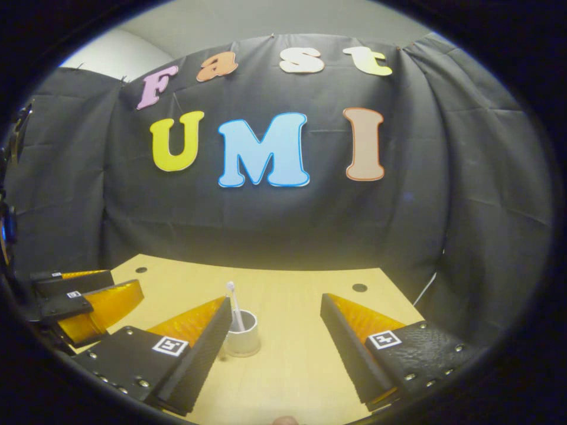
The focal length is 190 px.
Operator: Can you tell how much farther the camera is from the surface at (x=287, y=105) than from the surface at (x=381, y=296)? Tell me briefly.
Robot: 0.114 metres, approximately.
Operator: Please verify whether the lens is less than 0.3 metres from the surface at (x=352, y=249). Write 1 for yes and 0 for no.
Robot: 0
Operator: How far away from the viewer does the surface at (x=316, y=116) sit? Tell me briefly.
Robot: Roughly 0.581 metres from the viewpoint.
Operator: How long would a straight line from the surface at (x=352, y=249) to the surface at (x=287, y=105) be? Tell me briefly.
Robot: Looks like 0.648 metres.
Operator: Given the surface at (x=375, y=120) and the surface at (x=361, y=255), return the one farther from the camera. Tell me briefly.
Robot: I'd go with the surface at (x=361, y=255).
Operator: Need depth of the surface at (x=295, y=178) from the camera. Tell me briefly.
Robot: 0.629 metres or so.
